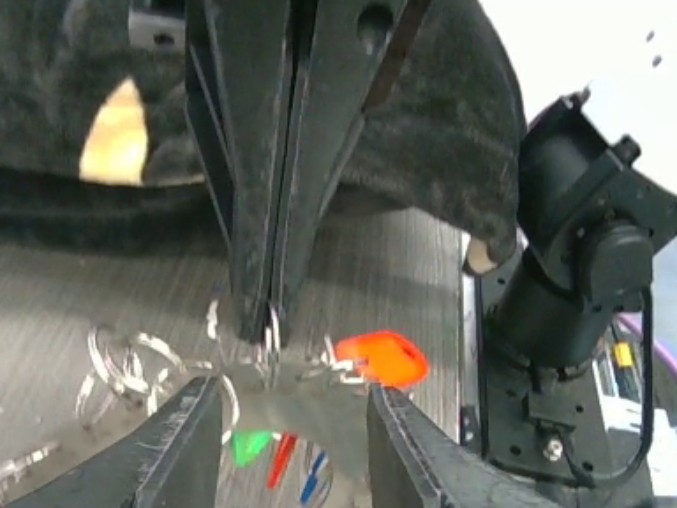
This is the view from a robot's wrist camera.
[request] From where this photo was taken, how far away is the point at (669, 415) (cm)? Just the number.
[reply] 42.0
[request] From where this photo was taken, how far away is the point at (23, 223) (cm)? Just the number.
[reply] 40.6
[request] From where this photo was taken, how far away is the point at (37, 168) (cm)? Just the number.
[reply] 34.7
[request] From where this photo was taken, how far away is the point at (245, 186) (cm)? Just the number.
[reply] 15.9
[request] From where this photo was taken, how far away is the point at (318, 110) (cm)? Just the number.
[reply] 15.5
